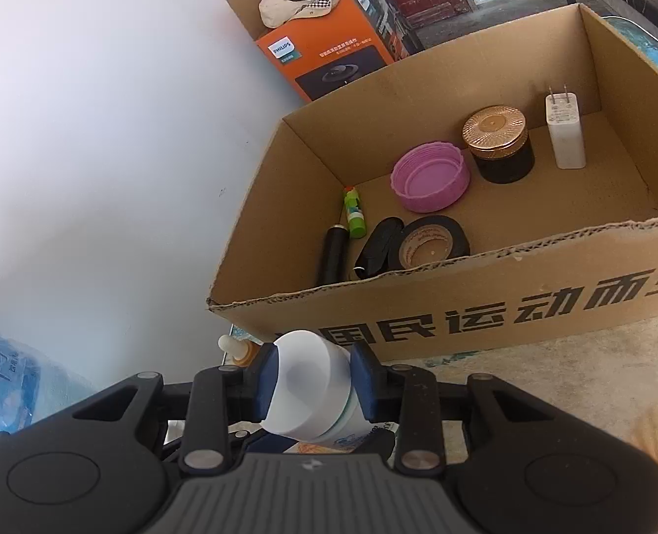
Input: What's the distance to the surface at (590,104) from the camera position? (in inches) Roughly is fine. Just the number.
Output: 10
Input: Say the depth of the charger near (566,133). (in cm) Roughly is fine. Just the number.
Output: 23
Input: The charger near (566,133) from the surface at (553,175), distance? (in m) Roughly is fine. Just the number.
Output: 0.04
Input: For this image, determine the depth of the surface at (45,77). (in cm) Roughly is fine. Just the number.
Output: 64
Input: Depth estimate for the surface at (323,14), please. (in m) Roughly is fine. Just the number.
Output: 1.01
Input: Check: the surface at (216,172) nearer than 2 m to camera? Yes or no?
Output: yes
